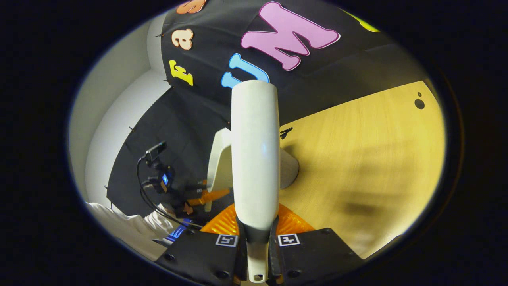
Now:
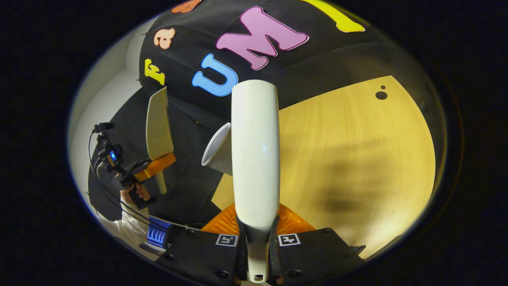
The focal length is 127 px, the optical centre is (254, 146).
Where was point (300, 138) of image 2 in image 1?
[337, 146]
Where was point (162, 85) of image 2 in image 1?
[191, 85]
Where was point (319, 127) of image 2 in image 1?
[358, 136]
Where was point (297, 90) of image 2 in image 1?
[334, 92]
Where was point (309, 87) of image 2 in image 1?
[346, 89]
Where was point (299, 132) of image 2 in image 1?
[336, 139]
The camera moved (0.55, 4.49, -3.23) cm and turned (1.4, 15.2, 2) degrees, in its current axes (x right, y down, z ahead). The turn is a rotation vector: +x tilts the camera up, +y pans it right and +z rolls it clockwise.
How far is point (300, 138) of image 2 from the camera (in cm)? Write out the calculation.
Same point in image 1: (337, 146)
Lens distortion: too large to triangulate
Estimated depth ~ 54.1 cm
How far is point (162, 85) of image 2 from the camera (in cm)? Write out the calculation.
Same point in image 1: (191, 85)
Lens distortion: too large to triangulate
Estimated depth ~ 68.3 cm
